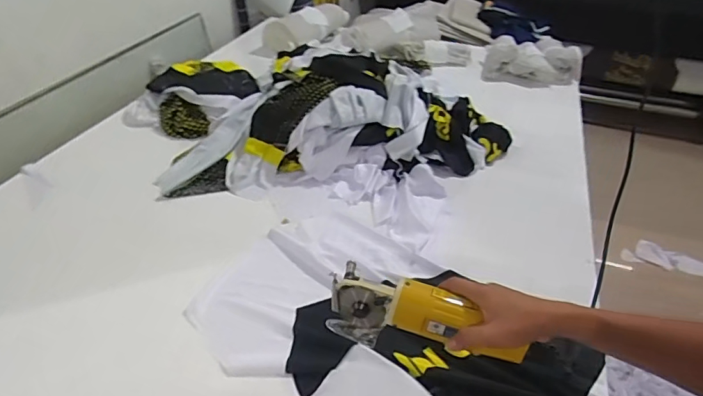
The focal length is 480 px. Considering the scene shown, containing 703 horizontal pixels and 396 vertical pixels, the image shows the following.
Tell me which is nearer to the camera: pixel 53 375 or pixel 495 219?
pixel 53 375

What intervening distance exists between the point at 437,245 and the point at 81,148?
0.880m

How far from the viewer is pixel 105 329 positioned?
834mm

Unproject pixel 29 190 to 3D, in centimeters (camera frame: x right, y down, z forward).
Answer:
(-67.9, -1.5, 110.0)

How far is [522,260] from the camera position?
95.3 cm

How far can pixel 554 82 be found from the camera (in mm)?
1615

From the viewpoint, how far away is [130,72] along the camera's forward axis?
1.568 meters

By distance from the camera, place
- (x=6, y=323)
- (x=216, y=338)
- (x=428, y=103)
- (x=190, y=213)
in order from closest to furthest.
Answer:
(x=216, y=338)
(x=6, y=323)
(x=190, y=213)
(x=428, y=103)

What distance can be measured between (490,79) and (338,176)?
800 mm

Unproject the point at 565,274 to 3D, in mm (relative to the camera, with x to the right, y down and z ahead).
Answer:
(430, 154, 937)

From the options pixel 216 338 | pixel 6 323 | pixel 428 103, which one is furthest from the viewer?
pixel 428 103

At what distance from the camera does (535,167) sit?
4.070ft

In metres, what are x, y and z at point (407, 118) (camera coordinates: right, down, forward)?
(0.132, -0.184, 1.109)

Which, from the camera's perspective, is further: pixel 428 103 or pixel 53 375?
pixel 428 103

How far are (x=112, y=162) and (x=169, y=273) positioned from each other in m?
0.463

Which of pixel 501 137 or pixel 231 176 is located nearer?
pixel 231 176

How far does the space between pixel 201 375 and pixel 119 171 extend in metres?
0.676

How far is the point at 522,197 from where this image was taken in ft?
3.818

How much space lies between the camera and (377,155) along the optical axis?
1102mm

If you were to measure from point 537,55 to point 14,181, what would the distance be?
150.5cm

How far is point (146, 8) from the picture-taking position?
6.088ft

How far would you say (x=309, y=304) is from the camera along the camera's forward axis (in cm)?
82.1

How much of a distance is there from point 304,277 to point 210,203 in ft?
0.979
